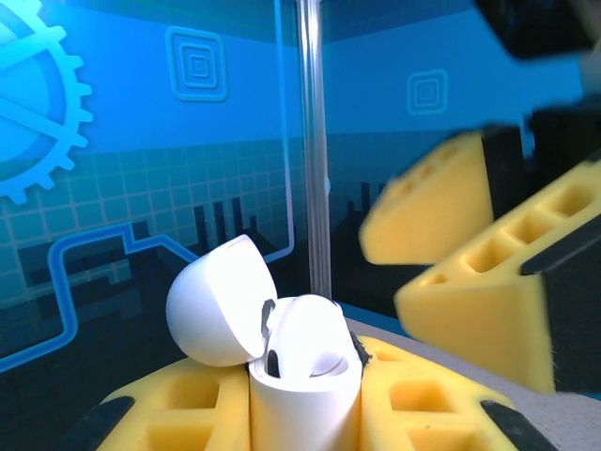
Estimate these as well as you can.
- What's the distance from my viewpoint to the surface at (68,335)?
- 516 mm
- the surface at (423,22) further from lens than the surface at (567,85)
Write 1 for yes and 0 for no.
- 1
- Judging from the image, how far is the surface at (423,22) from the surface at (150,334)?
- 722 mm
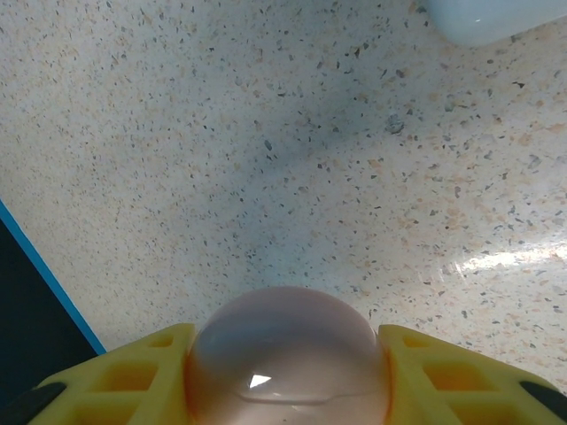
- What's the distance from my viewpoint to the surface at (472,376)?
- 69 mm
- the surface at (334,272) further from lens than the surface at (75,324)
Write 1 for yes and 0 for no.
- 0
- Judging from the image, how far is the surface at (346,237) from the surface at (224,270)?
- 102 mm
